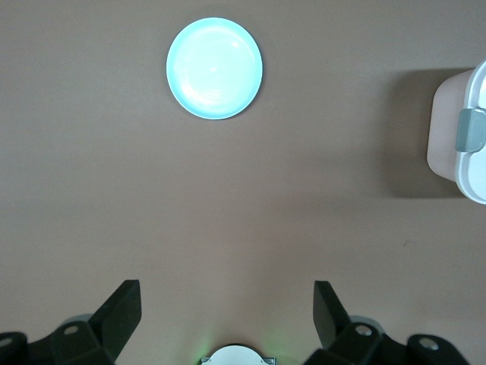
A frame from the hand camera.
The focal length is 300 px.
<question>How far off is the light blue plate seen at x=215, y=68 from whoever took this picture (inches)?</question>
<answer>The depth is 22.5 in.</answer>
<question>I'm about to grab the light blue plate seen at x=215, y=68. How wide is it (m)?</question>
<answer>Best guess: 0.185 m.</answer>
